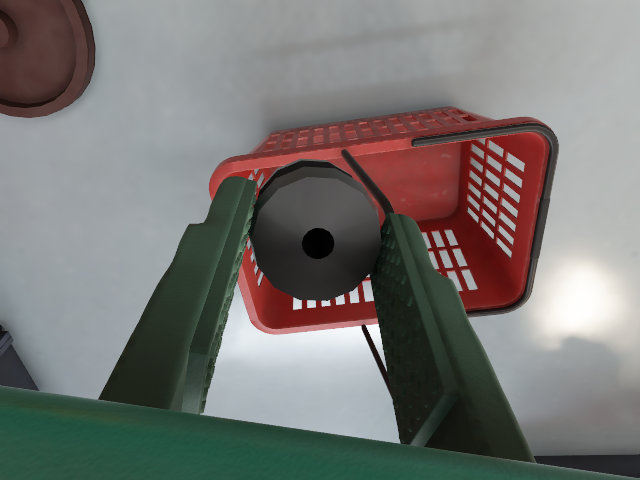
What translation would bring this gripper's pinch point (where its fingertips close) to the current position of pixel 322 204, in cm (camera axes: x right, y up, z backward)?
(0.2, -0.1, 2.6)

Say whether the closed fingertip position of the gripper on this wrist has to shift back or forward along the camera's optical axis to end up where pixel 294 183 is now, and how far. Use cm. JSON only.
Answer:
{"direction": "back", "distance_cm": 2.7}

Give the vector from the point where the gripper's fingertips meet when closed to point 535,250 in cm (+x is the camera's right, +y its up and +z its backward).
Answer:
(29.8, -2.6, -41.2)

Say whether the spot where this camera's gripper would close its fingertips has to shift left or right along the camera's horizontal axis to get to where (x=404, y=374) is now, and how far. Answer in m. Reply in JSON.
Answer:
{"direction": "right", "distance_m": 0.021}

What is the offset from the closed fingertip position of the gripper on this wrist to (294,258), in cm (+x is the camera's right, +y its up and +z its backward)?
(-0.6, -1.7, 2.2)

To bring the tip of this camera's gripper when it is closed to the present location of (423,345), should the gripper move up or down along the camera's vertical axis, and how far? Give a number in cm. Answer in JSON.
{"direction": "down", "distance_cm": 3.4}

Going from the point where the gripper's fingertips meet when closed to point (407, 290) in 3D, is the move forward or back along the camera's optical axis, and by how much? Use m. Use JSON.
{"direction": "back", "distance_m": 0.043}

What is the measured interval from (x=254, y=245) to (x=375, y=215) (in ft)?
0.12

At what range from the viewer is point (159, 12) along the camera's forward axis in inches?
23.84

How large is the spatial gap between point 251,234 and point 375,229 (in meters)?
0.04

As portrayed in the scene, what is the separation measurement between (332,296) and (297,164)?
51 mm

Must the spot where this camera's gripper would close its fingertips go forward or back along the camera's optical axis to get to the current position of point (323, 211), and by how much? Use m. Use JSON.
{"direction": "back", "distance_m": 0.026}

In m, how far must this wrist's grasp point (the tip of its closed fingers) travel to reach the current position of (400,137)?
0.37

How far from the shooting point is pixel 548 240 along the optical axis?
2.745 ft

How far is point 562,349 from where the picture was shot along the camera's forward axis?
3.333ft

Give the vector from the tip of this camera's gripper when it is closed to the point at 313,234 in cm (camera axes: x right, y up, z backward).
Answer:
(-0.1, -0.9, -0.5)

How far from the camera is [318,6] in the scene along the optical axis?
0.60 metres

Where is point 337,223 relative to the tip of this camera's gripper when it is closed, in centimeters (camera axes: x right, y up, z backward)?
(0.7, -0.6, 2.4)

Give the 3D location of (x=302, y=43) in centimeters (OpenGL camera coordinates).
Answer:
(-2.7, 30.5, -63.1)

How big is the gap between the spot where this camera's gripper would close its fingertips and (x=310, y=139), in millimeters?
472
